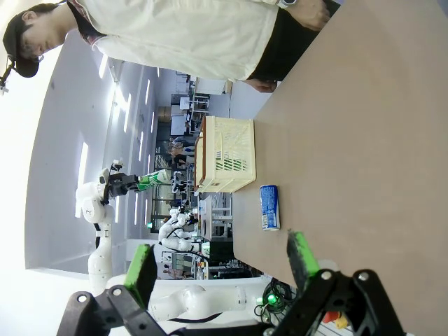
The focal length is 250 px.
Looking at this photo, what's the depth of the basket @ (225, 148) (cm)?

Roughly 95.1 centimeters.

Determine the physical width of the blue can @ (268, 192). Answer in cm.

That'd be about 5.1 centimeters.

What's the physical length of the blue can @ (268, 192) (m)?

Approximately 0.133 meters.

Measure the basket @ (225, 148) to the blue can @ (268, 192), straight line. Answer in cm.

Roughly 28.8 centimeters.

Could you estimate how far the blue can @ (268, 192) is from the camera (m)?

Maybe 0.741 meters.

